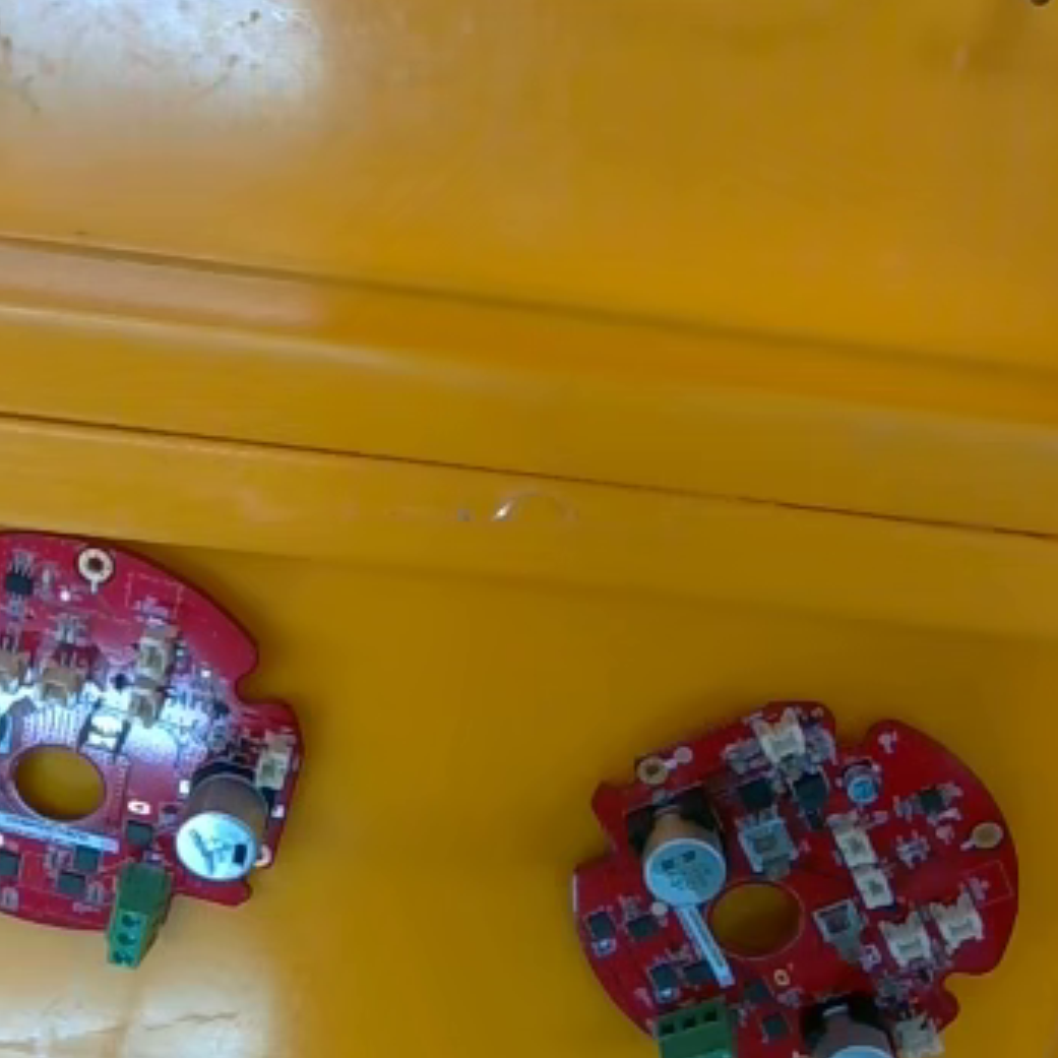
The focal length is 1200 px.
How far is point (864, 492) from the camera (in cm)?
16.8
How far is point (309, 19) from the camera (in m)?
0.203
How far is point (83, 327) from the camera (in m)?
0.158
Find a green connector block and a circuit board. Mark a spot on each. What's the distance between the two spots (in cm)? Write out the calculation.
Green connector block: pixel (708, 1038), depth ≈ 26.2 cm
Circuit board: pixel (885, 870), depth ≈ 24.7 cm
Gap across the image ≈ 5.1 cm
Depth gap = 26.2 - 24.7 = 1.5 cm
Total distance = sqrt(gap across the image^2 + depth gap^2) = sqrt(5.1^2 + 1.5^2) = 5.3 cm
